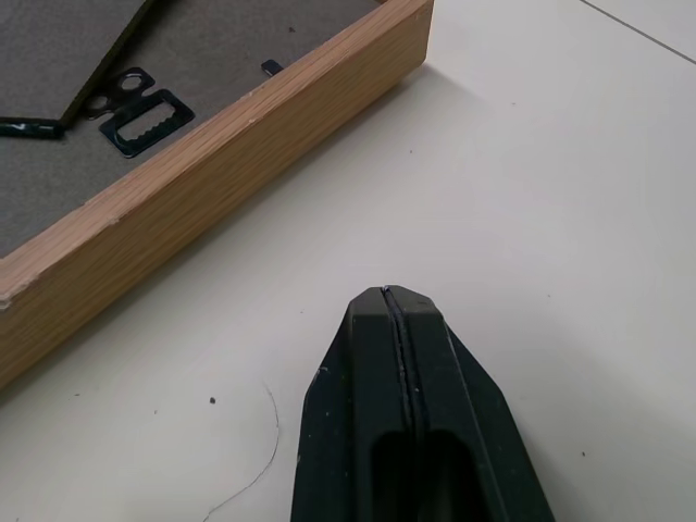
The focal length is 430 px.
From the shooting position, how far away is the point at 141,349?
10.3cm

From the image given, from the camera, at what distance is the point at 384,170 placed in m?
0.127

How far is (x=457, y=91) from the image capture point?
0.140 m

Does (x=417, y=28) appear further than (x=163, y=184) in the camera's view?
Yes

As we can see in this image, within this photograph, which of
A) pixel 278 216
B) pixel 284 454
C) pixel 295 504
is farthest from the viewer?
pixel 278 216

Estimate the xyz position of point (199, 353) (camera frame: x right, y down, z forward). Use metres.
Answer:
(-0.034, 0.022, 0.102)

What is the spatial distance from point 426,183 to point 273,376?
2.69 inches

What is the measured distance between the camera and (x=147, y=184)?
3.80 inches

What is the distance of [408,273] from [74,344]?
0.084m

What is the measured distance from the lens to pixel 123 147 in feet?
0.378

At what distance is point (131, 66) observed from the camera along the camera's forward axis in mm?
130

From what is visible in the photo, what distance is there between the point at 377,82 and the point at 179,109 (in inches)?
2.32

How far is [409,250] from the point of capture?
0.113 metres

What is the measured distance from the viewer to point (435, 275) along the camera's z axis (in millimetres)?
109

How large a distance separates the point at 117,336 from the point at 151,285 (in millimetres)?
15

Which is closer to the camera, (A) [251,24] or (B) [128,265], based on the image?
(B) [128,265]

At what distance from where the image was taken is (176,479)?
0.291 feet

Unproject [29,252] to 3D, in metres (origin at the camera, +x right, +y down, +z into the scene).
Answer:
(-0.065, -0.002, 0.088)

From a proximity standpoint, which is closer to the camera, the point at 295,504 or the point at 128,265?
the point at 295,504

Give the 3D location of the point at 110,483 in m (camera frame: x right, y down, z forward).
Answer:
(-0.049, 0.047, 0.089)

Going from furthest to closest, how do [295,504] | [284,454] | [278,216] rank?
[278,216] → [284,454] → [295,504]

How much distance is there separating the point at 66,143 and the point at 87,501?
9.0cm

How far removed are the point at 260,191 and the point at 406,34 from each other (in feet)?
0.209
